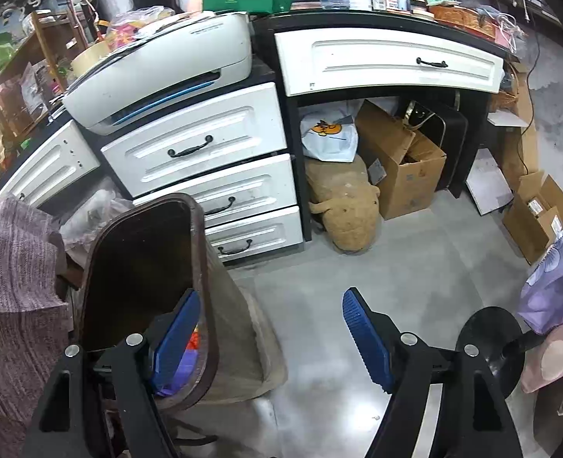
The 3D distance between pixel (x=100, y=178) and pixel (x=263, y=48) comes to 54 cm.
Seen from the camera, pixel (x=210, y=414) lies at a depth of 54 cm.
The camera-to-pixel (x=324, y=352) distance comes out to 63 cm.
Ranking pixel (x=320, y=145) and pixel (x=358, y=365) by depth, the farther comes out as pixel (x=320, y=145).
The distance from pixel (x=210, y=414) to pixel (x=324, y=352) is 41 cm.
